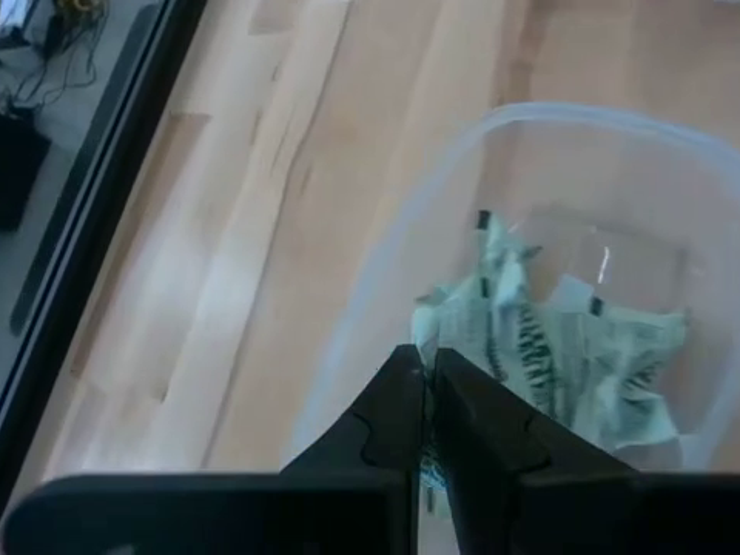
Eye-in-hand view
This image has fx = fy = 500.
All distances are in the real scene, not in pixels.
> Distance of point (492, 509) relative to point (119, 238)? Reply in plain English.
I'd say 30.0 cm.
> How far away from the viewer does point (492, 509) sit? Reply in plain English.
Its depth is about 6.5 cm.
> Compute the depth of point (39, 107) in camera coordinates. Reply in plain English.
Roughly 234.2 cm from the viewpoint.
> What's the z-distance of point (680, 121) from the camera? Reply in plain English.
16.8 cm.
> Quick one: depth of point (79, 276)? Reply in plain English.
Close to 30.1 cm.
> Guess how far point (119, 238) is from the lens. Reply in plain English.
I'd say 30.7 cm.
